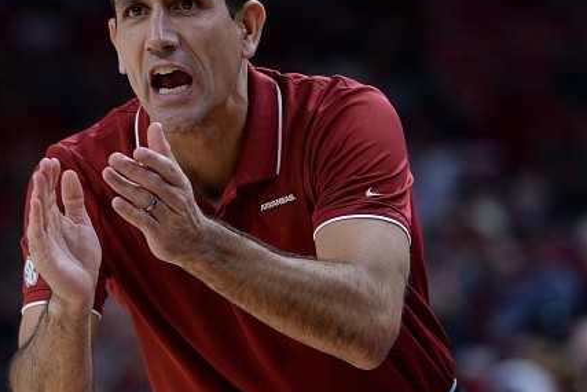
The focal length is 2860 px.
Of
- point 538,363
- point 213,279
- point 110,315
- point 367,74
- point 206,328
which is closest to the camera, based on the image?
point 213,279

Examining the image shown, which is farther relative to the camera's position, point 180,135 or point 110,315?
point 110,315

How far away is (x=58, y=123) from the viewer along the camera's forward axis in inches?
870

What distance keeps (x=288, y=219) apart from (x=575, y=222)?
11308 millimetres

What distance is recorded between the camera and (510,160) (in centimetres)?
2115

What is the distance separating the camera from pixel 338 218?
725cm

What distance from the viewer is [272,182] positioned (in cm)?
778

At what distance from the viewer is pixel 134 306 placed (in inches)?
315

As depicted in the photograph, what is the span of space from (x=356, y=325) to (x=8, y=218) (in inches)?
552

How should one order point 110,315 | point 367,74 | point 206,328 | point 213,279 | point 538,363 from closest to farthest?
point 213,279
point 206,328
point 538,363
point 110,315
point 367,74

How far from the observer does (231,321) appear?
777cm

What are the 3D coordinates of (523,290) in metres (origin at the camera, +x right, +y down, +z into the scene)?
(1.37, 0.57, 17.07)

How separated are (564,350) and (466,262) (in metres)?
2.70

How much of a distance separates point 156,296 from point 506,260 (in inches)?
388

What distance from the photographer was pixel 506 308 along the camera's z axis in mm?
17114

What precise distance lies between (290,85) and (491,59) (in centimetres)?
1506

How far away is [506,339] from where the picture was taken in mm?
16709

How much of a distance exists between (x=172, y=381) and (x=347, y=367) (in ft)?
2.10

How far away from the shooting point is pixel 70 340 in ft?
24.1

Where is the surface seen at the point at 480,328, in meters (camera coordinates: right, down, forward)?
(1.13, 0.80, 17.35)

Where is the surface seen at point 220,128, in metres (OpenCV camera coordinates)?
(-0.20, -0.19, 8.00)

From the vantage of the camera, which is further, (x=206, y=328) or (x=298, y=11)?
(x=298, y=11)

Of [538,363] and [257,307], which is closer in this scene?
[257,307]
